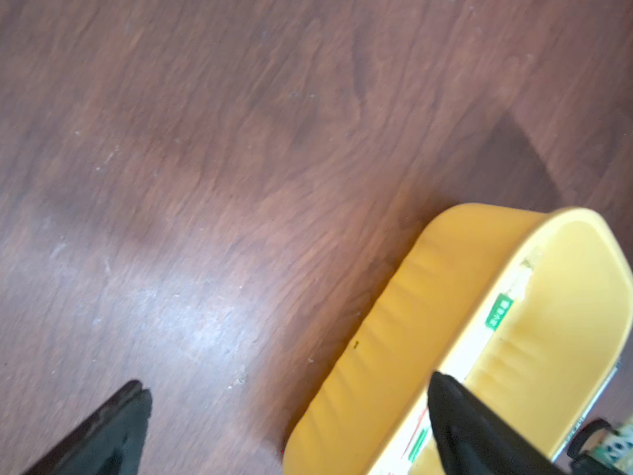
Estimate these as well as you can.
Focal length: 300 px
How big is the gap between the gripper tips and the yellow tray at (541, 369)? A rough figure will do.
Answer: 0.27 m
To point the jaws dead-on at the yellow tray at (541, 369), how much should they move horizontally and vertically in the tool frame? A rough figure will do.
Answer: right: 0.21 m / down: 0.13 m
